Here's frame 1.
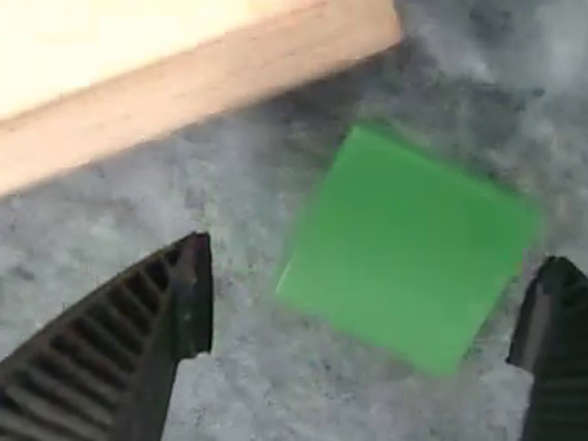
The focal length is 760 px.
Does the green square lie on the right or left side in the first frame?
Right.
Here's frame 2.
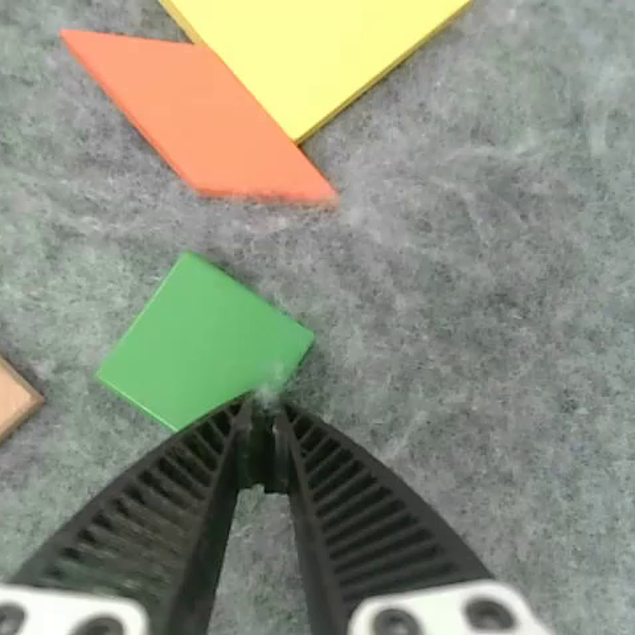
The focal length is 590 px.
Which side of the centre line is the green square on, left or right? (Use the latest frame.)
Left.
